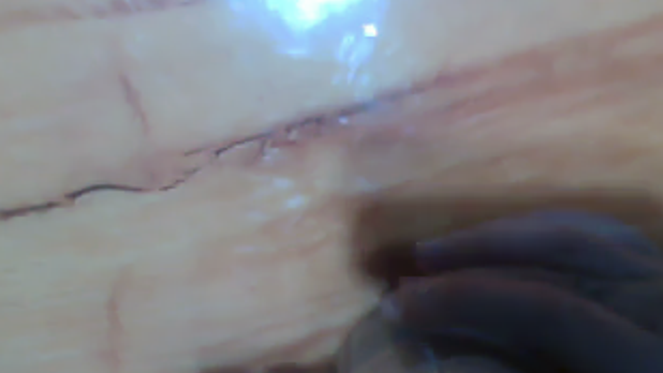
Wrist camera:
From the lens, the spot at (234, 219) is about 310 mm away.
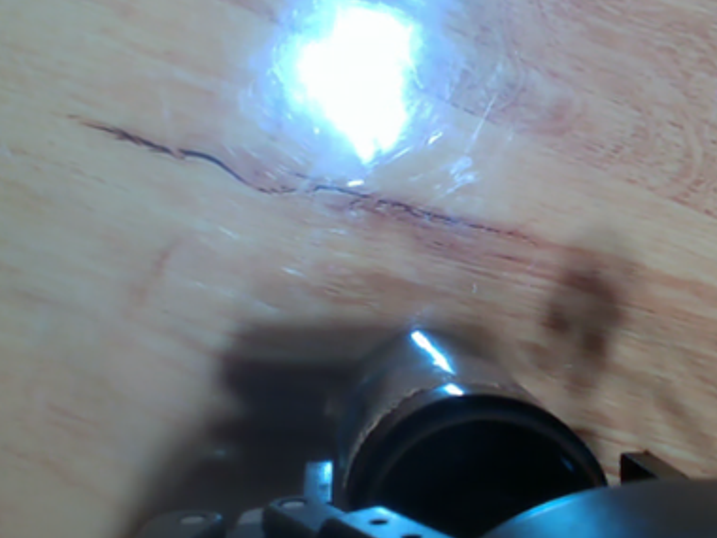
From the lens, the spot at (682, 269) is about 318 mm away.
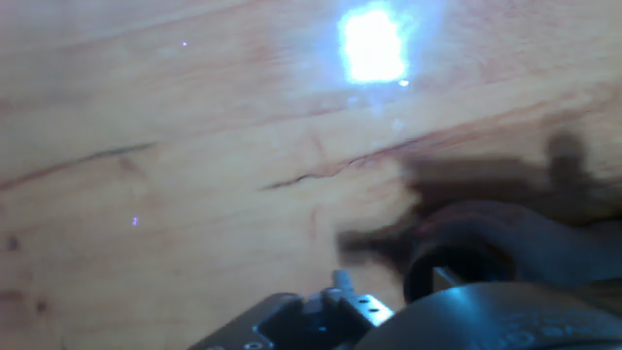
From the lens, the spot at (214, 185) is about 410 mm away.
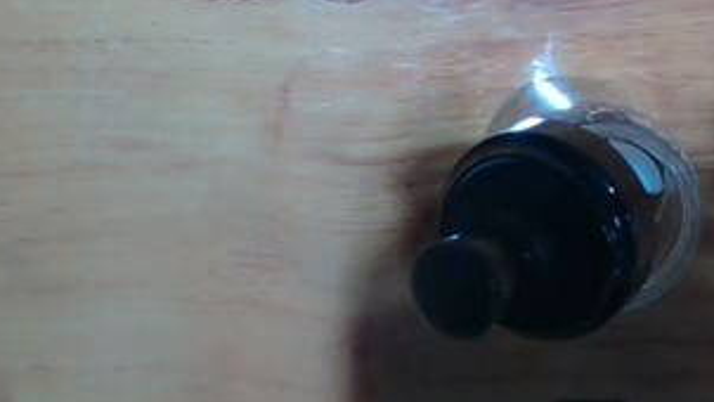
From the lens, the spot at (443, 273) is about 277 mm away.
